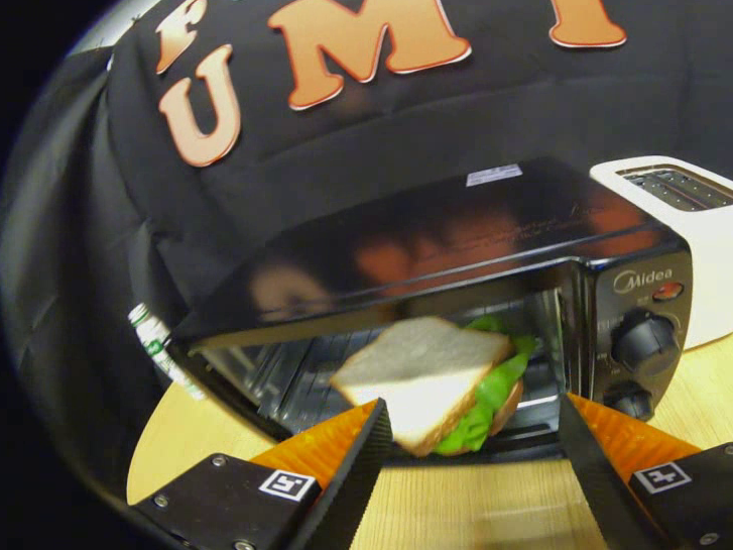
From this vantage point, how far off is the knobs at (645,341)? A rough figure will do.
10 cm.
From this vantage point, how far off is the sandwich at (423,376)? A rough figure will do.
18 cm.
From this vantage point, how far off is the white toaster at (711,235)? A rough figure will do.
13 cm.
From this vantage point, how far off is the oven at (459,245)? A rough figure will do.
14 cm.
From this vantage point, how far off is the spot at pixel (341,111)? A rough figure will do.
54 cm.
